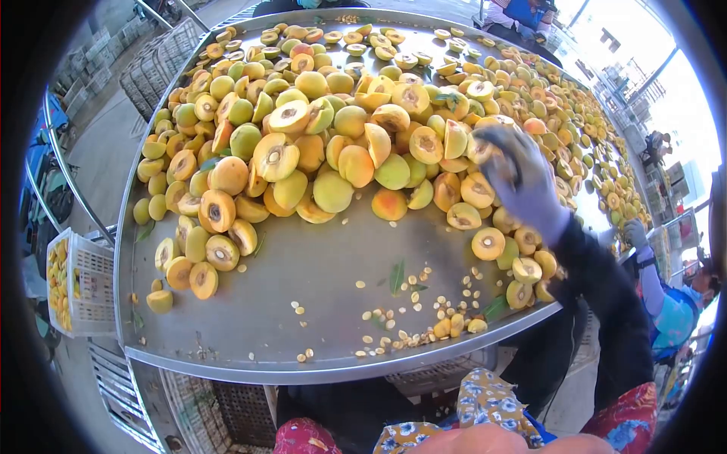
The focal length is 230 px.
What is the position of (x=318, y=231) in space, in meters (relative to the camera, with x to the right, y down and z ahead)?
(-0.094, 0.010, 0.385)

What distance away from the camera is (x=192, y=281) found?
0.289 meters

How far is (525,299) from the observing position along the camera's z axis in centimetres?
36.0

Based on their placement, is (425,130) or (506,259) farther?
(506,259)

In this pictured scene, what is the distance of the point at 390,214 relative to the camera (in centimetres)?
38.1

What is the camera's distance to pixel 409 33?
65.4 centimetres

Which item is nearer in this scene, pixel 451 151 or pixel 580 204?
pixel 451 151

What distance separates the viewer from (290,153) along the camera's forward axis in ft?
0.931

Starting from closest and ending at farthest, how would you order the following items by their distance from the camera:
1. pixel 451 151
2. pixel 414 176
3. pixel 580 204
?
pixel 451 151 → pixel 414 176 → pixel 580 204

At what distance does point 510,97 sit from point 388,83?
14.87 inches

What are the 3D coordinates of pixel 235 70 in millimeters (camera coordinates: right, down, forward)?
(-324, -360, 378)

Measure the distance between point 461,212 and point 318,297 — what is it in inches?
10.72

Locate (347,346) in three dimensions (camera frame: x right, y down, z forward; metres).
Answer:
(-0.040, 0.188, 0.321)

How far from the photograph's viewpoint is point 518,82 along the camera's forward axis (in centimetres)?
54.9

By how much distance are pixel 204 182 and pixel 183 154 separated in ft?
0.309

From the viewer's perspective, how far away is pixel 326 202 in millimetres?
327

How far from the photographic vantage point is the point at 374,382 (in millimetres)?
394

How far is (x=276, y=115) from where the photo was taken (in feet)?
0.940

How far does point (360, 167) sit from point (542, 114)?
2.126 ft

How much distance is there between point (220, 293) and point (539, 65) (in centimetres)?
156.4

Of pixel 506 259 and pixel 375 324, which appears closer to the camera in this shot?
pixel 375 324

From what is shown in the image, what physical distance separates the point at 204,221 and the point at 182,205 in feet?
0.232

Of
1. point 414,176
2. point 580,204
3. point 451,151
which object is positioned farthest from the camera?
point 580,204
